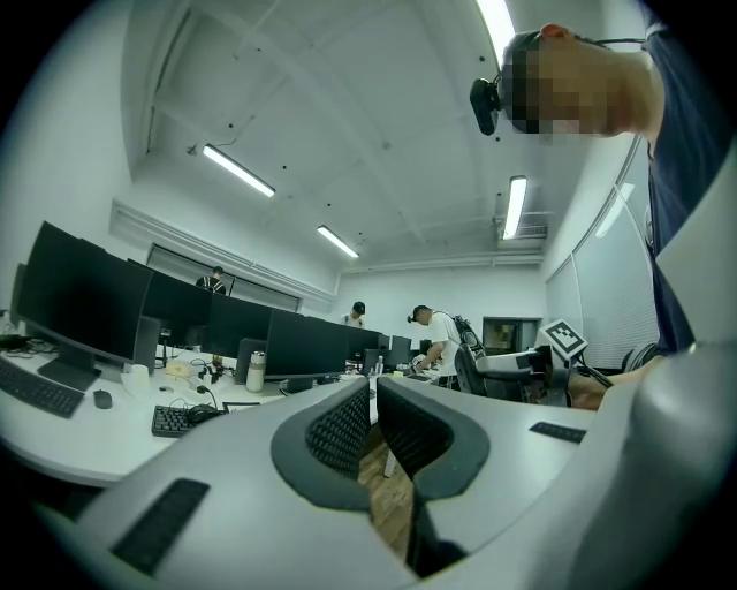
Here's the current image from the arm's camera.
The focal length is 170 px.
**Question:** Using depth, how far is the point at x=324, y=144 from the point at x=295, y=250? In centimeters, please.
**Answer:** The distance is about 261.0 centimeters.

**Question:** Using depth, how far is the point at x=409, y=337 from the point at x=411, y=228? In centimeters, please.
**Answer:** The distance is about 242.9 centimeters.

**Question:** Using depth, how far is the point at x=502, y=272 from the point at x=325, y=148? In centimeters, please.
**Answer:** The distance is about 411.3 centimeters.

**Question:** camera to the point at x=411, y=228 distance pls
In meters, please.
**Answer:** It's 3.590 meters away.

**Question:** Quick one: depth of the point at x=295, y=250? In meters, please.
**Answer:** Depth: 4.071 meters.

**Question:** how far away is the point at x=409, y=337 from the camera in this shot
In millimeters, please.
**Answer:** Maybe 3861 millimeters.

